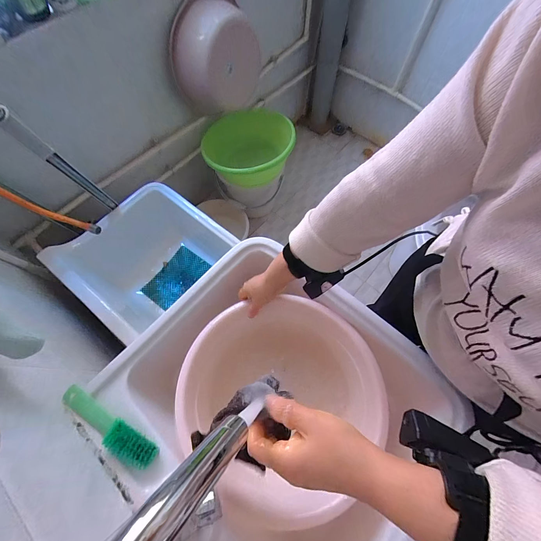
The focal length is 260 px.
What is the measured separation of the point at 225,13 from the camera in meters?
0.833

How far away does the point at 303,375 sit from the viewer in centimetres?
58.0

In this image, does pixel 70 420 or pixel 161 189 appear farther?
pixel 161 189

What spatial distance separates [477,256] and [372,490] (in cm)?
20.7

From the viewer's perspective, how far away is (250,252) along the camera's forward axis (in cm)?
55.7

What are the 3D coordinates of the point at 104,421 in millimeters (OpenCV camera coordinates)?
(-280, 254, 445)

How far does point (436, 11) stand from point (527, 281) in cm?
146.7

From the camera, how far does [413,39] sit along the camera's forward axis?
119.8 centimetres

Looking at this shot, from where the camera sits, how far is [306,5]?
4.010 ft

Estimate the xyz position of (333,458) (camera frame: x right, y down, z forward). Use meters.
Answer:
(0.051, 0.154, 0.217)

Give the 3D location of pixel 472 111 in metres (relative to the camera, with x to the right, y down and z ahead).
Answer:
(0.145, -0.114, 0.190)

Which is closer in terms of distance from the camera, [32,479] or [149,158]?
[32,479]

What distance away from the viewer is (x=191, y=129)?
107.8cm

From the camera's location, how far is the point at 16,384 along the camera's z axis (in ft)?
1.329

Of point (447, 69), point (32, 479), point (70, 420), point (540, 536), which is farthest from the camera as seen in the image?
point (447, 69)

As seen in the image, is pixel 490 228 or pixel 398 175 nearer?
pixel 490 228

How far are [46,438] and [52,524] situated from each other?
120 mm

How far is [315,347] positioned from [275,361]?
95 mm

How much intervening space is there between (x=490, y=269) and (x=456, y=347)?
0.196m

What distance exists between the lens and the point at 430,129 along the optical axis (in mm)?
226

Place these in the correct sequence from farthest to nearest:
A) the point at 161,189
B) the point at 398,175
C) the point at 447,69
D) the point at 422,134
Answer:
the point at 447,69 → the point at 161,189 → the point at 398,175 → the point at 422,134

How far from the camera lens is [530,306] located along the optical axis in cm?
19.8

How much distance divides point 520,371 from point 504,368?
0.024m
